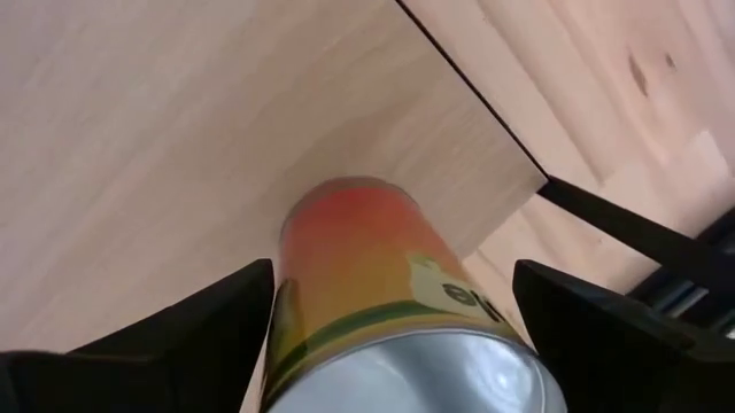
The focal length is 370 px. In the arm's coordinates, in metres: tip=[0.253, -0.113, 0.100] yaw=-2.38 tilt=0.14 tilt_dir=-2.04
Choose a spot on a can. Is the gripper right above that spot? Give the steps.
Can: at (394, 340)
Where the gripper would land: (401, 272)
Offset right in the image ≈ -0.011 m
Offset up in the image ≈ 0.009 m (measured parallel to the ground, though from here the point appears below the landing spot)
Image right, in the arm's axes = (cos(yaw), sin(yaw)) = (cos(-2.38), sin(-2.38)) = (-0.724, -0.690)
Image up, in the arm's axes = (-sin(yaw), cos(yaw)) = (0.690, -0.724)
Move = offset right × image right + offset up × image up = -0.011 × (-0.724, -0.690) + 0.009 × (0.690, -0.724) = (0.014, 0.001) m
Goal = tip + move = (0.253, -0.113) + (0.014, 0.001) = (0.267, -0.112) m
Distance to move = √(0.014² + 0.001²) = 0.014 m
Lined up (within 0.02 m)? 0.014 < 0.02, so yes
